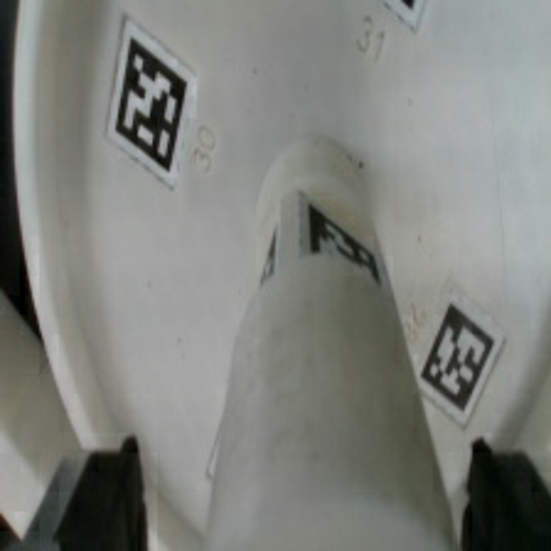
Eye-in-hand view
distance from point [210, 387] to point [60, 289]?
(A) 60 mm (B) 31 mm (C) 16 mm
Answer: A
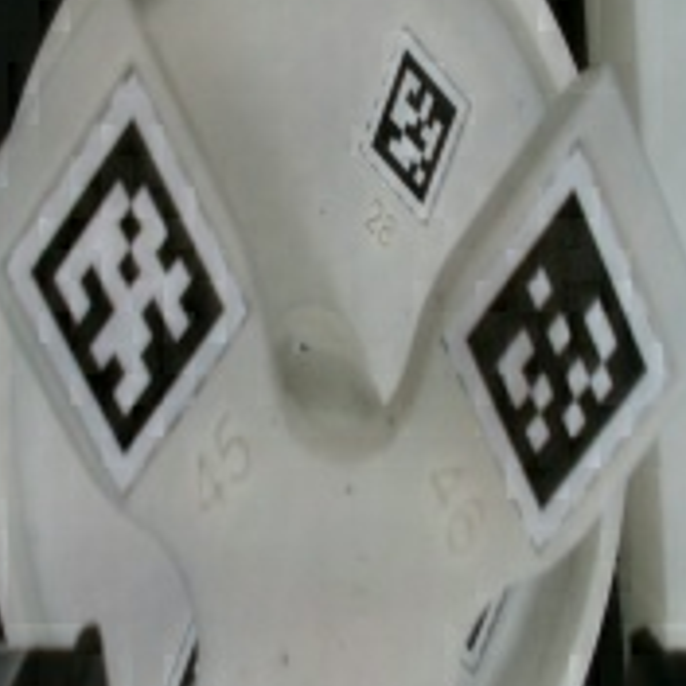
distance from point [228, 329] to point [348, 578]?
(A) 27 mm (B) 7 mm (C) 14 mm
Answer: A
